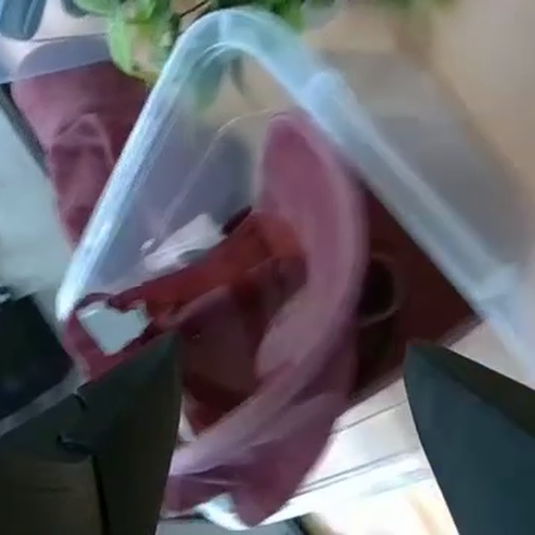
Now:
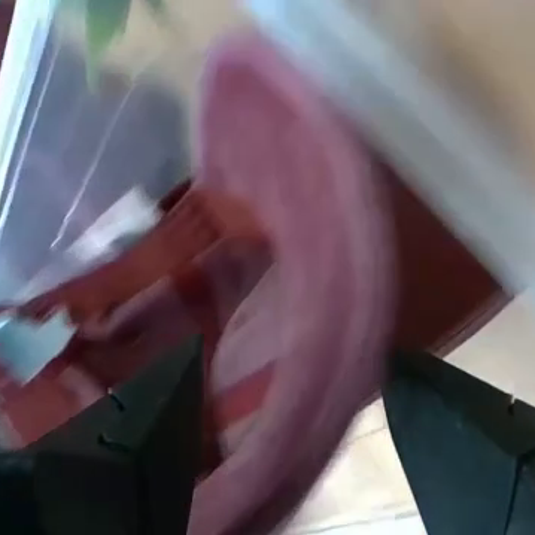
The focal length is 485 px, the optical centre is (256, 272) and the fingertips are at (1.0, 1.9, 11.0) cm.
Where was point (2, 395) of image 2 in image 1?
[89, 364]
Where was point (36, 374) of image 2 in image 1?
[118, 350]
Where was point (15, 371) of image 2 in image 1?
[103, 346]
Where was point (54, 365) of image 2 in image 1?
[132, 346]
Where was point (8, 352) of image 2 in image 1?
[99, 330]
